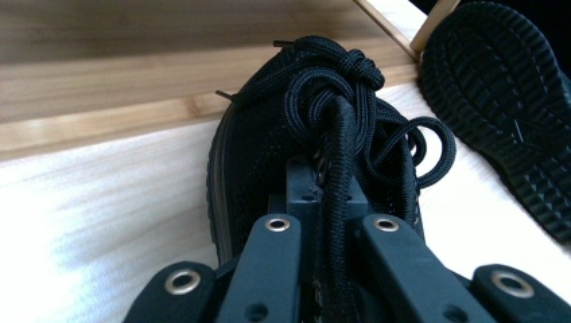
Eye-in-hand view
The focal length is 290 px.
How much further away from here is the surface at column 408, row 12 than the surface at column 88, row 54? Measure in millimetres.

approx. 250 mm

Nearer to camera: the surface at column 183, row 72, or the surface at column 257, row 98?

the surface at column 257, row 98

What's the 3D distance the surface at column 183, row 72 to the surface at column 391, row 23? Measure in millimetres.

approx. 313 mm

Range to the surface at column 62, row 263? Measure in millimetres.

approx. 153 mm

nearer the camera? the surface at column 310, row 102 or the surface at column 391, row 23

the surface at column 310, row 102

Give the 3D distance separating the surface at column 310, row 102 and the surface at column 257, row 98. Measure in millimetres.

approx. 39 mm

